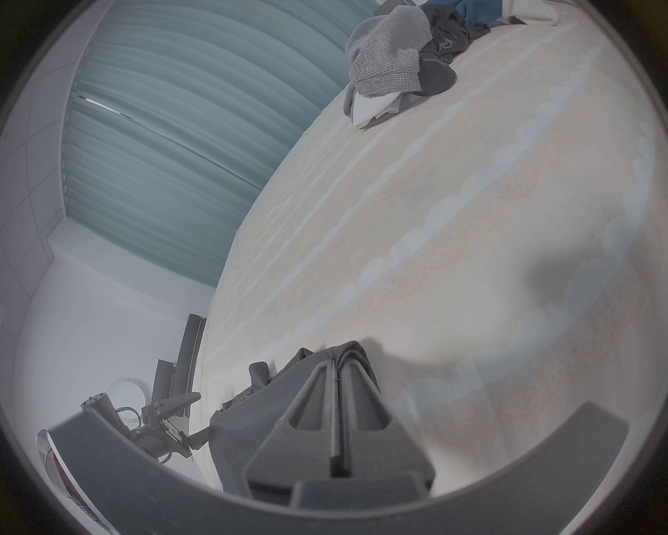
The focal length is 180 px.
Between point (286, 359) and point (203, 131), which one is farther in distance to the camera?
point (203, 131)

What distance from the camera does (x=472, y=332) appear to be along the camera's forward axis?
0.205 ft

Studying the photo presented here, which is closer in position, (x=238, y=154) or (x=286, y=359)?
(x=286, y=359)

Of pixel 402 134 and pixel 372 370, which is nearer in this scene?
pixel 372 370

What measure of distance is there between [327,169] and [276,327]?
0.796 ft

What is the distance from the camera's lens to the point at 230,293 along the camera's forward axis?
501 mm

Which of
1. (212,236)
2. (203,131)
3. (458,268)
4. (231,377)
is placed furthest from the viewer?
(212,236)

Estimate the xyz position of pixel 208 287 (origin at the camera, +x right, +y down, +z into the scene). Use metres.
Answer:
(-1.716, 0.266, 2.166)

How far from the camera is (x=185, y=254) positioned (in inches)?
68.41

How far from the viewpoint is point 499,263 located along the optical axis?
63mm

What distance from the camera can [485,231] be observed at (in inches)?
2.82

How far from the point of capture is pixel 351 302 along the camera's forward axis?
0.12 metres

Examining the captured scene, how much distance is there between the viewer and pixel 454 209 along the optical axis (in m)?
0.09

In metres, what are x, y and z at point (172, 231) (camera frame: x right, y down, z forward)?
(-1.696, -0.385, 1.488)

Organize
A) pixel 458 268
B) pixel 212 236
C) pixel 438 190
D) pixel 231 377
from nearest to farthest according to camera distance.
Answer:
pixel 458 268 → pixel 438 190 → pixel 231 377 → pixel 212 236

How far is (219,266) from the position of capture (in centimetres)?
196.7

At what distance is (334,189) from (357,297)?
0.15 m

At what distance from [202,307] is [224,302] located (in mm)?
2001

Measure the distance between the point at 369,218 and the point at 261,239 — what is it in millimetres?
359

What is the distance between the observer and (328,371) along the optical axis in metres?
0.07

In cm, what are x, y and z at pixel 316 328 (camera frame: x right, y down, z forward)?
(-1.4, 4.9, 14.1)

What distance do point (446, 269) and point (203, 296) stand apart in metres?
2.69

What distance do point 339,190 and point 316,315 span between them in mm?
145
